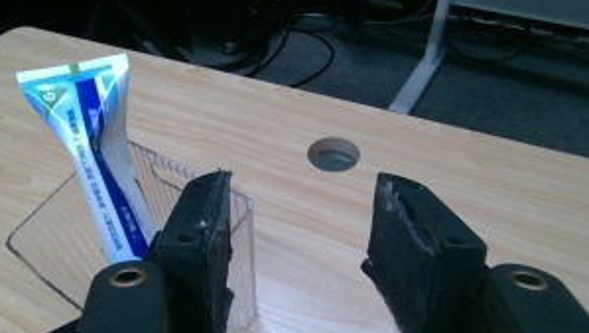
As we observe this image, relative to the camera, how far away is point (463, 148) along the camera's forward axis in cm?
41.8

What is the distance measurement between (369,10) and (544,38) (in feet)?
2.361

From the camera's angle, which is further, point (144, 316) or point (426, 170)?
point (426, 170)

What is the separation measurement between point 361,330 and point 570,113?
1490mm

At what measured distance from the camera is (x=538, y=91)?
61.57 inches

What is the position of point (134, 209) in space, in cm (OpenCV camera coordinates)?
(-8.9, 2.4, 23.2)

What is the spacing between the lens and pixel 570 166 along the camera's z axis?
0.398m

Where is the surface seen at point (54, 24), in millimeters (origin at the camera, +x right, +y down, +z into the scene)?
(-713, -421, 1247)

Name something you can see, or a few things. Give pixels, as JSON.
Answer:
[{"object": "clear plastic holder", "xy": [186, 174]}]

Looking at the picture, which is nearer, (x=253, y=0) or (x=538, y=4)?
(x=538, y=4)

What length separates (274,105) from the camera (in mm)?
475

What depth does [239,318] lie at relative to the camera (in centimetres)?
27.0

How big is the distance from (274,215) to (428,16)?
5.616 feet

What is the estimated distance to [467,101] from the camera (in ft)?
5.022

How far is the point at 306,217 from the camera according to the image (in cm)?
36.1

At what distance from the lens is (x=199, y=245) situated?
0.238 ft

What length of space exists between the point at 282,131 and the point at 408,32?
1.605 m

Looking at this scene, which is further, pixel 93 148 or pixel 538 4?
pixel 538 4
